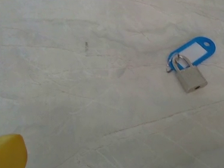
Along the gripper's pointing direction, the padlock @ x=190, y=77 lies ahead of the fingertips by 0.089m.
The TCP must translate sideways to align with the padlock @ x=190, y=77, by 0.038m to the right.
